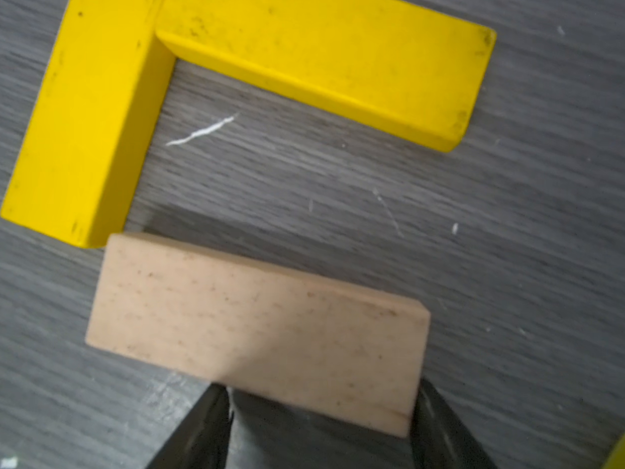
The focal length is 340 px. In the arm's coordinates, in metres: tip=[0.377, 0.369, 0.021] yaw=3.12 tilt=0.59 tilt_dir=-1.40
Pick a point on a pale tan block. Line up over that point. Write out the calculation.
Pale tan block: pixel (257, 326)
Going straight down, the gripper lands at: (329, 395)
Error right in the picture ≈ -0.017 m
Error up in the picture ≈ 0.020 m
Picture right, in the arm's axes = (cos(yaw), sin(yaw)) = (cos(3.12), sin(3.12)) = (-1.000, 0.022)
Picture up, in the arm's axes = (-sin(yaw), cos(yaw)) = (-0.022, -1.000)
Move = error right · picture right + error up · picture up = -0.017 · (-1.000, 0.022) + 0.020 · (-0.022, -1.000) = (0.017, -0.020) m
New position = tip + move = (0.377, 0.369) + (0.017, -0.020) = (0.394, 0.349) m
Distance to move = √(0.017² + (-0.020)²) = 0.026 m
Already lined up (within 0.02 m)? 0.026 ≥ 0.02, so no
